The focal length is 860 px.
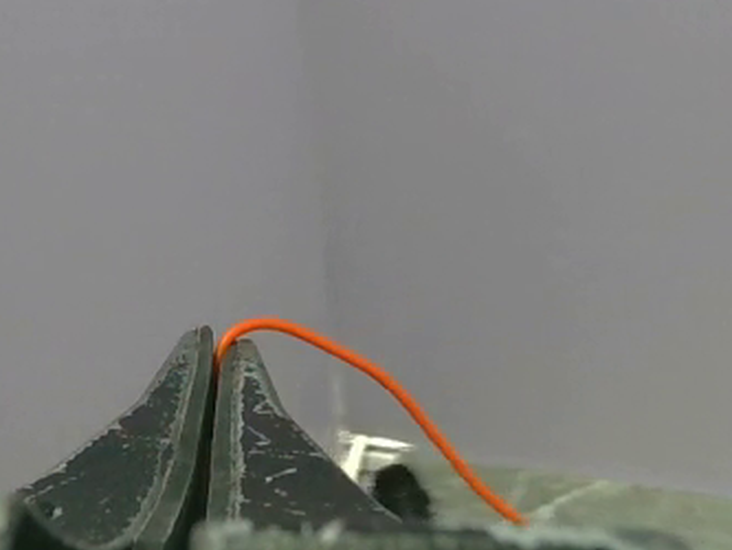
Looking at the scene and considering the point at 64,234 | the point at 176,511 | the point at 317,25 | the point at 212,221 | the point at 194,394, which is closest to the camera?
the point at 176,511

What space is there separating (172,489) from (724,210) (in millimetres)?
588

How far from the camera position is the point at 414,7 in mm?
554

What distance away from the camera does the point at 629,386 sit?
0.724 meters

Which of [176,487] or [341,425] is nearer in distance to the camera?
[176,487]

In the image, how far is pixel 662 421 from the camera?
0.741 m

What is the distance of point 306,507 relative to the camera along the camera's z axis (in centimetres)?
7.9

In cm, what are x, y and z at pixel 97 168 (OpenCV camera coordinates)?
(-11.4, -4.5, 35.3)

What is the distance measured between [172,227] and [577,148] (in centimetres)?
30.1

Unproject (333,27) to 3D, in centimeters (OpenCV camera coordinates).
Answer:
(-2.3, -16.5, 57.3)

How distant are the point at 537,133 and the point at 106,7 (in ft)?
1.101

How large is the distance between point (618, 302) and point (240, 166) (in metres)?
0.327

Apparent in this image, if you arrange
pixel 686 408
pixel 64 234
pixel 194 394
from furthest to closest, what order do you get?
pixel 686 408 > pixel 64 234 > pixel 194 394

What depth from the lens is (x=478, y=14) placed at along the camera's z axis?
1.801 feet

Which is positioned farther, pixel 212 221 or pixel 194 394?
pixel 212 221

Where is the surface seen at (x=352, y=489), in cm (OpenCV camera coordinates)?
(-0.1, 2.1, 8.5)

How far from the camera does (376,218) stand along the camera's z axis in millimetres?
671

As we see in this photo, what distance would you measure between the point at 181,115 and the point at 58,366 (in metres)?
0.145

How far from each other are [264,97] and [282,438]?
17.63 inches

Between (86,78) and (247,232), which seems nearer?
(86,78)

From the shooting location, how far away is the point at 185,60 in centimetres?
41.6

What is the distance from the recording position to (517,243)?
65.9 centimetres

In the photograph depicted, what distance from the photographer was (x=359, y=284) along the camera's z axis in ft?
2.360
